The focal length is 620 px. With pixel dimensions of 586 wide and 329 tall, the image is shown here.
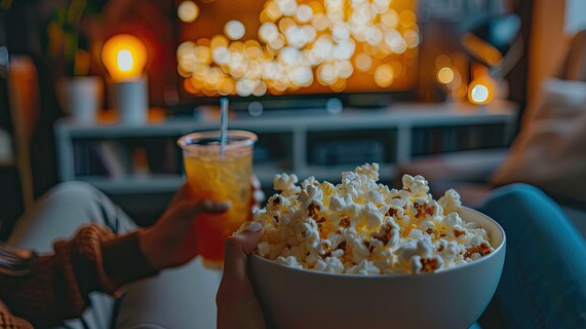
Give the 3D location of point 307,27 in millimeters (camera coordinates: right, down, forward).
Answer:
(64, -609, 2730)

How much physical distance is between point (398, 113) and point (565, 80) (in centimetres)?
83

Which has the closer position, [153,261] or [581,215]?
[153,261]

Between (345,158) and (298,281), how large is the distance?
2.27 metres

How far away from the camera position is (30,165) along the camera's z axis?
285cm

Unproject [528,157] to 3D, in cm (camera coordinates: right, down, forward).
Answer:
(69, -2, 181)

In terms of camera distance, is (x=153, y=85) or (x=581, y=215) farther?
(x=153, y=85)

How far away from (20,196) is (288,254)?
2530 mm

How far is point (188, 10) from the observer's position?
2665 millimetres

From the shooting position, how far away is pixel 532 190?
3.19 ft

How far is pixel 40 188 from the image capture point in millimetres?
2898

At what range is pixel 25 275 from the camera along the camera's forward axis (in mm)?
872

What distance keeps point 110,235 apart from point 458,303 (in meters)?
0.63

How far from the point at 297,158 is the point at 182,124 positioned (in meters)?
0.53

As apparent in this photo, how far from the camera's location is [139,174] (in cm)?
275

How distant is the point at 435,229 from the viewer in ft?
1.94

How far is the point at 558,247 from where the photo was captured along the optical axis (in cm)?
82

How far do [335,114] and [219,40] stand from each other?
0.62 m

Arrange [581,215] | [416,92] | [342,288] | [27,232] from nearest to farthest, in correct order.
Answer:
[342,288] → [27,232] → [581,215] → [416,92]

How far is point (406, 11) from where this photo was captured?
2.80 meters

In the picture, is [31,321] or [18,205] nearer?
[31,321]

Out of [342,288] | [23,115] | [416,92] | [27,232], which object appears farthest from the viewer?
[416,92]

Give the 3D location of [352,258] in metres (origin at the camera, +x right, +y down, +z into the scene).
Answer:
(0.05, 0.08, 0.55)
